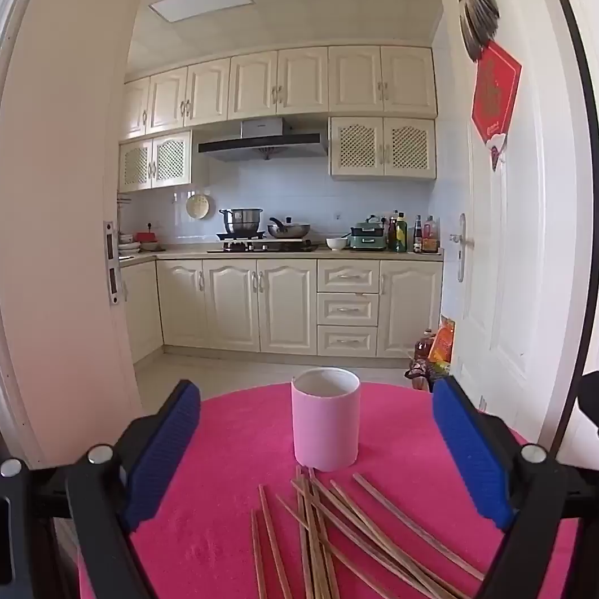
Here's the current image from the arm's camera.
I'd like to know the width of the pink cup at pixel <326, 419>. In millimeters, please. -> Approximately 77 mm.
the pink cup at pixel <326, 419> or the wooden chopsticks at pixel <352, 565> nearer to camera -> The wooden chopsticks.
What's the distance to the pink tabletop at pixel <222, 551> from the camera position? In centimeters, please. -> Approximately 24.7 cm.
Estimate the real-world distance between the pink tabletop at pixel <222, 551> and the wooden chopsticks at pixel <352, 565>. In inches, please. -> Approximately 4.7 in.
